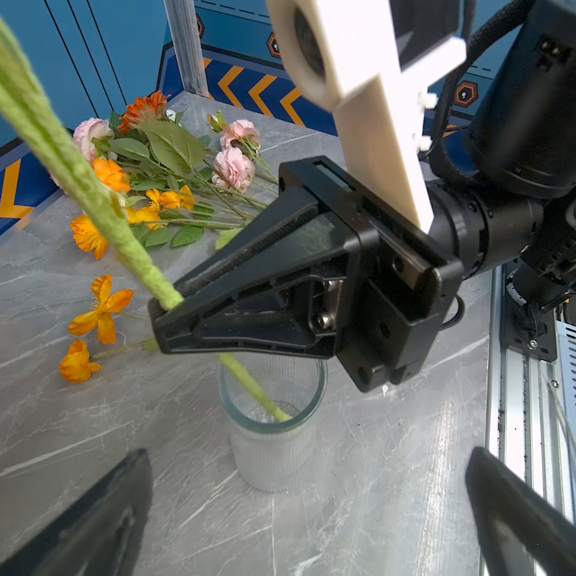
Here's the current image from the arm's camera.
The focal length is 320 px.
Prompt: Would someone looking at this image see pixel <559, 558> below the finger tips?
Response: Yes.

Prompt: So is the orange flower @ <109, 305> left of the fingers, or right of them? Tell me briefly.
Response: Left.

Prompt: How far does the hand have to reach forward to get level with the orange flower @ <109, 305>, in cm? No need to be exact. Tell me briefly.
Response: 25 cm ahead.

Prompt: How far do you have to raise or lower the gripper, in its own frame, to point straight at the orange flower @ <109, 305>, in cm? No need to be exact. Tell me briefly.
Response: Move the gripper 10 cm down.

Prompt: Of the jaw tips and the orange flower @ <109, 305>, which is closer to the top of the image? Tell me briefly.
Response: The orange flower @ <109, 305> is closer to the top edge than the jaw tips.

